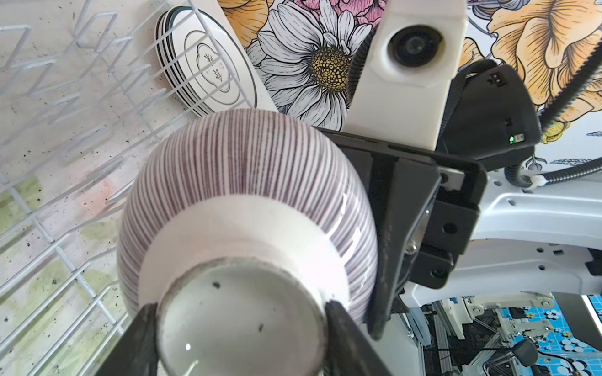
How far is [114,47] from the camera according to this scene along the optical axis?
1.039 ft

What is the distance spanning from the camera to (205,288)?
0.280ft

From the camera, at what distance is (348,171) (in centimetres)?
12.8

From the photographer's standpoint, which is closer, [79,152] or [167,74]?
[79,152]

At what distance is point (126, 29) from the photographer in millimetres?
340

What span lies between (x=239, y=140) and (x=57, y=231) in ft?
0.717

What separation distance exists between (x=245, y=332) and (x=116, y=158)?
0.847 feet

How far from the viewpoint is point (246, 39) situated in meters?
0.665

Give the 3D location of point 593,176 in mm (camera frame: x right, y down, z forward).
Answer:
(270, -15, 353)

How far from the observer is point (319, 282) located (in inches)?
4.06

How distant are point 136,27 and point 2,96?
190 mm

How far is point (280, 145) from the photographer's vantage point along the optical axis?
4.40 inches

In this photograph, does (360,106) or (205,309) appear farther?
(360,106)

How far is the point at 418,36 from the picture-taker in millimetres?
137

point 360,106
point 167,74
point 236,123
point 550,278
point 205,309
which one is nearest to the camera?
point 205,309

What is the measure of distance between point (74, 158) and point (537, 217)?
0.427m

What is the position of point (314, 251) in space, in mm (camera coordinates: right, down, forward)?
(3, 18, 105)

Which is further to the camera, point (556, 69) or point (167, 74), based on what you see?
point (556, 69)

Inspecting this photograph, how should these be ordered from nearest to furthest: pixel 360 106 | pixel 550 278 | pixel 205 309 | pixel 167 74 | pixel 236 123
pixel 205 309
pixel 236 123
pixel 360 106
pixel 167 74
pixel 550 278

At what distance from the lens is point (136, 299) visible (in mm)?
103

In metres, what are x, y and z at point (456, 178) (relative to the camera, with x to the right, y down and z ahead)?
(0.080, -0.006, 0.184)

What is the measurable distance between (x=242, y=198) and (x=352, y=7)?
61.2cm

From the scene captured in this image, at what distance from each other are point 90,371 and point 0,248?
11.1 centimetres
